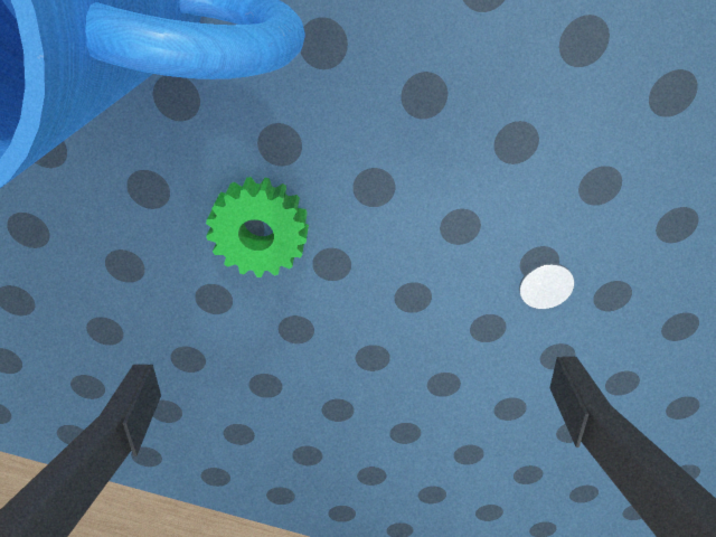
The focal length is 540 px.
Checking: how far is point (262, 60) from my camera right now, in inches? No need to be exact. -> I'd say 4 inches.
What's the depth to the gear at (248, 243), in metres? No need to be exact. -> Looks like 0.22 metres.
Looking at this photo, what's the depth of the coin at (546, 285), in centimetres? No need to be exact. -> 24 centimetres, roughly.
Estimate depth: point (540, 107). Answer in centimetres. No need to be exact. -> Looks like 20 centimetres.
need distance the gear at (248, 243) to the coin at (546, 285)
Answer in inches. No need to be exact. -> About 5 inches apart.
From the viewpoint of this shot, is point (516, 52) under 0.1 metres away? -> no
